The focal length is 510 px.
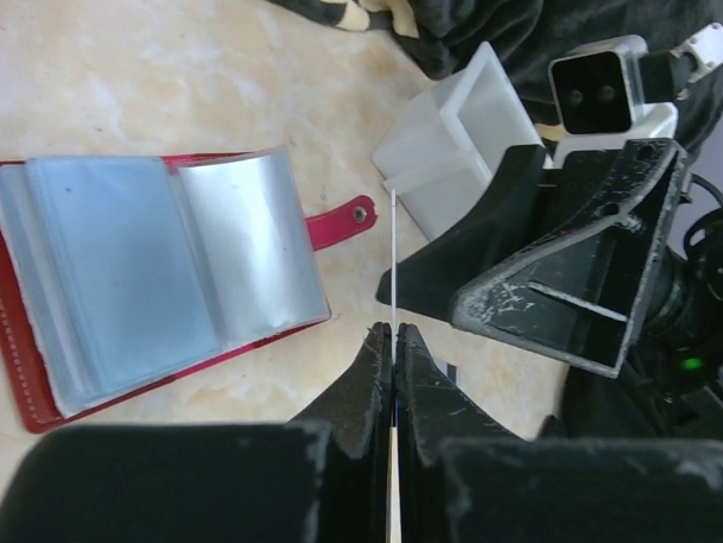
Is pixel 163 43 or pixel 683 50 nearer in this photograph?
pixel 683 50

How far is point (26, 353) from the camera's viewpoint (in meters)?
0.197

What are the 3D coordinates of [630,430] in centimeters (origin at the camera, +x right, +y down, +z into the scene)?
(27.5, 16.3, 50.4)

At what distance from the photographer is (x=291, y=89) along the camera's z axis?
13.28 inches

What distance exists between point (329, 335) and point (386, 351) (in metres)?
0.194

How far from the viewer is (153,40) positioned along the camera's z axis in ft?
0.886

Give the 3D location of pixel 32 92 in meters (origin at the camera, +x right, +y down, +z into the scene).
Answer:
(-0.138, -0.075, 0.223)

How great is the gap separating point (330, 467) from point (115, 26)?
0.925 feet

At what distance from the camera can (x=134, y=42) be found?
26.2 centimetres

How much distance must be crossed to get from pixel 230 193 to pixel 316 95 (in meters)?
0.126

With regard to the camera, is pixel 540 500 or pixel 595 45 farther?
pixel 595 45

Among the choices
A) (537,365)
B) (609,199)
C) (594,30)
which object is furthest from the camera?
(537,365)

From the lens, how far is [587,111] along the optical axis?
0.259 m

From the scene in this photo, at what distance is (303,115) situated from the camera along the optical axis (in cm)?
33.9

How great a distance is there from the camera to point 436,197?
0.374m

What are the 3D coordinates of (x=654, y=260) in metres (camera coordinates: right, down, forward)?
(0.121, -0.004, 0.202)

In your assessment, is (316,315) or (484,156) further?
(484,156)

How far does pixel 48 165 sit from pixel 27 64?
0.177ft

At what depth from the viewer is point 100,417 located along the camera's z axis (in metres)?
0.214

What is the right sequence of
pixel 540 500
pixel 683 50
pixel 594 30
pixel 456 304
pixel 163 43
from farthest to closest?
pixel 594 30 > pixel 163 43 > pixel 683 50 > pixel 456 304 > pixel 540 500

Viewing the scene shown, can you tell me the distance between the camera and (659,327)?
260mm

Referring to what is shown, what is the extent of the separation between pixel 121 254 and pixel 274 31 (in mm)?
197

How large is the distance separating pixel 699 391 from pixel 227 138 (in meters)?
0.295
